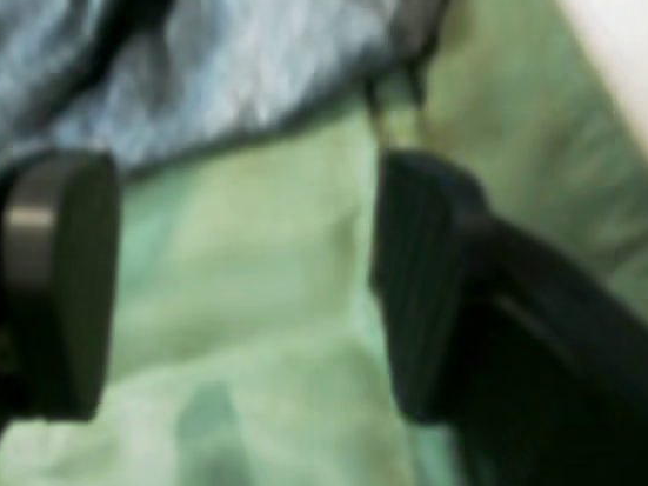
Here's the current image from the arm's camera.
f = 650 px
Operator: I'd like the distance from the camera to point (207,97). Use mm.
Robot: Roughly 178 millimetres
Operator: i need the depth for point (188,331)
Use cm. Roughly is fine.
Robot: Roughly 16 centimetres
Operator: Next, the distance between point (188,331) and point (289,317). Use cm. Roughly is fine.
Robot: Roughly 3 centimetres
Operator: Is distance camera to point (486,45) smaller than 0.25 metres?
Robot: Yep
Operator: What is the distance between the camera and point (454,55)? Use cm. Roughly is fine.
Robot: Roughly 16 centimetres
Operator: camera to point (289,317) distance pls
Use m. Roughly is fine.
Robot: Roughly 0.15 metres
